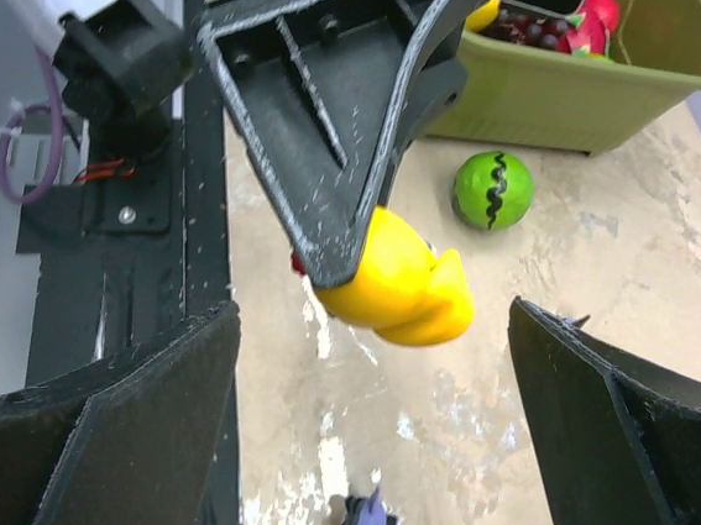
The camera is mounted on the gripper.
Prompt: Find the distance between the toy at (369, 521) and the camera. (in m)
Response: Estimated at 0.351 m.

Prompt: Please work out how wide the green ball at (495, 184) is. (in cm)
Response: Maybe 7.8 cm.

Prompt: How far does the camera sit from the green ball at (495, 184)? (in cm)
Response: 47.6 cm.

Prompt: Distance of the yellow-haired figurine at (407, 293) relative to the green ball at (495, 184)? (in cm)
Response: Estimated: 35.2 cm.

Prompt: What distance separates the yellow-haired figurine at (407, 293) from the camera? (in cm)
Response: Roughly 14.9 cm from the viewpoint.

